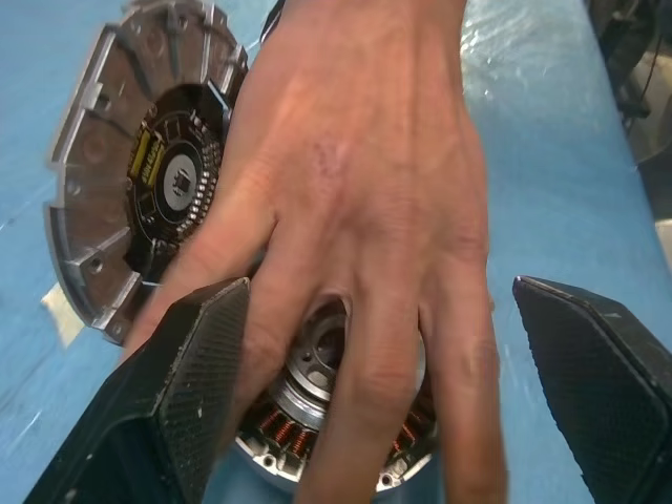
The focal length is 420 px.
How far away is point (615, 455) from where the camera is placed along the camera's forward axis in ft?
0.224

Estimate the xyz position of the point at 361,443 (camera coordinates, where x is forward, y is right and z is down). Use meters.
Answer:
(0.103, 0.006, 0.047)

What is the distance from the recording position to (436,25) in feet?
0.417

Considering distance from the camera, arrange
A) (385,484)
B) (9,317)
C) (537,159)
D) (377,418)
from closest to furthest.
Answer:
(377,418), (385,484), (9,317), (537,159)

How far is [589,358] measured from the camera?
0.244 feet

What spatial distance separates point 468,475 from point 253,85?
0.119 meters

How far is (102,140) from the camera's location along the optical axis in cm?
10.3

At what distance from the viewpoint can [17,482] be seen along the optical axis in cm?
15.1

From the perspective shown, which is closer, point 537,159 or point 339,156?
point 339,156

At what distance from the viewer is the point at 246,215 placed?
0.108 meters

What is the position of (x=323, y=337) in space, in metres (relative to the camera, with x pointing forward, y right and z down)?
(0.129, -0.005, 0.026)

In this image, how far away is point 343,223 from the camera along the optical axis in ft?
0.364

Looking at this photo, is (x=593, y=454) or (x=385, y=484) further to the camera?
(x=385, y=484)

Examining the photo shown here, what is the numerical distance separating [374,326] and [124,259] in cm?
7.3

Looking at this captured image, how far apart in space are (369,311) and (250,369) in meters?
0.033

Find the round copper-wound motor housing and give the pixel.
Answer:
(307, 406)

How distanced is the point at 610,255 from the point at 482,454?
19.2 cm

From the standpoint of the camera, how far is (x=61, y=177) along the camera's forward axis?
0.313 ft
